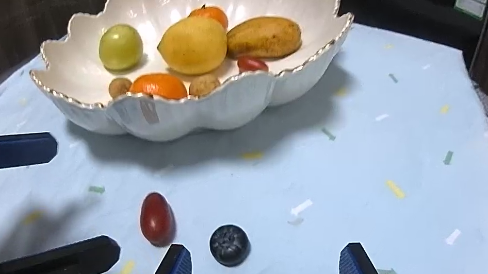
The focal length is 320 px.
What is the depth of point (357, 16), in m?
0.479
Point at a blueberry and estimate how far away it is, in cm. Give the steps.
Position in the image: (229, 245)
Edges: (215, 230), (245, 260)
Size in pixels = sqrt((245 - 215)**2 + (260 - 230)**2) = 42 px
Real size ~ 2.3 cm
Depth = focal length * real size / size in pixels = 320 * 2.3 / 42 = 17.5 cm
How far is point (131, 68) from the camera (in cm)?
30.0
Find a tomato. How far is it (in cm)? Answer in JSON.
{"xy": [157, 220], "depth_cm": 16.9}
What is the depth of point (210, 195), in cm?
19.7
